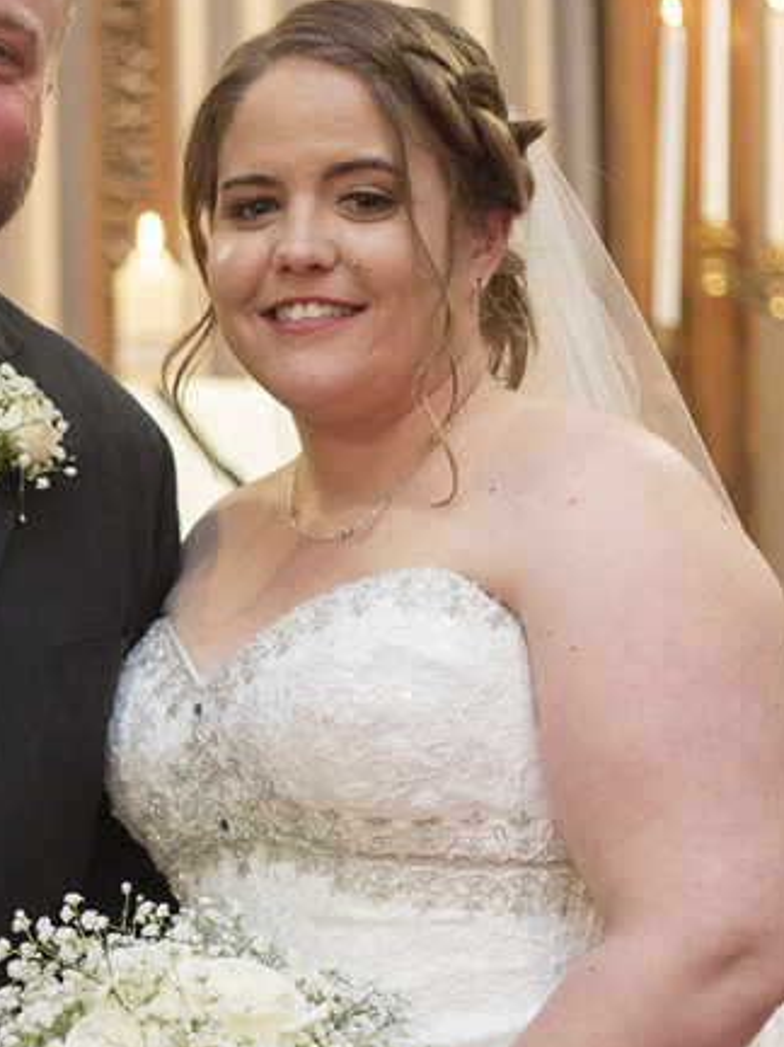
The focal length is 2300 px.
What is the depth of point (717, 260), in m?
4.480
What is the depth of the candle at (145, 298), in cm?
392.4
